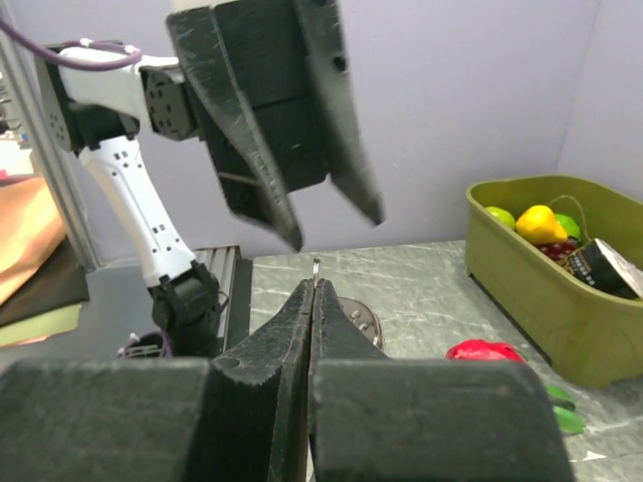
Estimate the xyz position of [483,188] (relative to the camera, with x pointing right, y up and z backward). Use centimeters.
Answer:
(29.5, 9.7, -75.1)

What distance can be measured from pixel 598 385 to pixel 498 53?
593mm

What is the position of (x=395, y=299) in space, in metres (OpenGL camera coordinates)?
(0.121, -0.111, -0.721)

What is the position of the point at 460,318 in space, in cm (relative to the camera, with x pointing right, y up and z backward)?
(22.5, -13.7, -67.4)

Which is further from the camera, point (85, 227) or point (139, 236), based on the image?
point (85, 227)

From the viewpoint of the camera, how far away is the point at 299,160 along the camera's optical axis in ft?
0.73

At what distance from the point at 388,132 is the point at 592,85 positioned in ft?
1.33

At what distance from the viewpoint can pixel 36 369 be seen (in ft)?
0.11

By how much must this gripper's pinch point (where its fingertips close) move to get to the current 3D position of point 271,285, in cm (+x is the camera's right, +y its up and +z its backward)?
(-10.6, -7.2, -61.8)

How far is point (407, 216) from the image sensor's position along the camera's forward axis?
0.89 meters

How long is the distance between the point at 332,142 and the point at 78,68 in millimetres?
353

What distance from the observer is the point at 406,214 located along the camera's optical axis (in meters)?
0.89

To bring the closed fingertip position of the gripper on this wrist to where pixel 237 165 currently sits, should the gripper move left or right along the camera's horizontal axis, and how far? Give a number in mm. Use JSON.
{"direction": "left", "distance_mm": 44}

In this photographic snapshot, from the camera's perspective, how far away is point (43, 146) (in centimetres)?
69.1

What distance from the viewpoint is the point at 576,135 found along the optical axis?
0.82 m

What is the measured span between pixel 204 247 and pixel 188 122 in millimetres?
608

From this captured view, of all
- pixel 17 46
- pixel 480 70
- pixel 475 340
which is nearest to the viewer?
pixel 475 340

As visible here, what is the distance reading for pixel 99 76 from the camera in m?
0.39

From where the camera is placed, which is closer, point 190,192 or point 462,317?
point 462,317

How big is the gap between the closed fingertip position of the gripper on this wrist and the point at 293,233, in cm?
3.9

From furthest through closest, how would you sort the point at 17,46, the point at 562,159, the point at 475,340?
the point at 562,159 → the point at 17,46 → the point at 475,340

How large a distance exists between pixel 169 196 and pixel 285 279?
0.29m

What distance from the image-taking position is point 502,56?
0.75 metres

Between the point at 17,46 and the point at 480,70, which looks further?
the point at 480,70

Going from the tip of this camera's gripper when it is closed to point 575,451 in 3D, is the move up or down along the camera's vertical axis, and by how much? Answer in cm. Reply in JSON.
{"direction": "down", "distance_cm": 23.8}

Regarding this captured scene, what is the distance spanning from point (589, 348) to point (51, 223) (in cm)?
101.4

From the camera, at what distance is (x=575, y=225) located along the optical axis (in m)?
0.76
